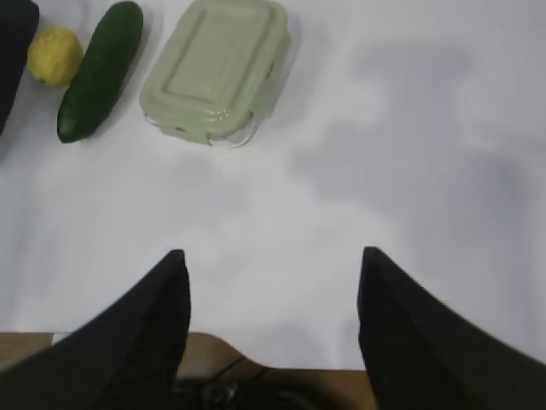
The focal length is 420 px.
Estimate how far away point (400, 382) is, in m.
0.085
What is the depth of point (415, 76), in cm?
38.3
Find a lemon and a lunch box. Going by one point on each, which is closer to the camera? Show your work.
Lemon: at (55, 55), depth ≈ 42.9 cm
Lunch box: at (218, 68), depth ≈ 35.3 cm
Depths: 35.3 < 42.9
Answer: lunch box
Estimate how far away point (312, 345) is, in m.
0.313
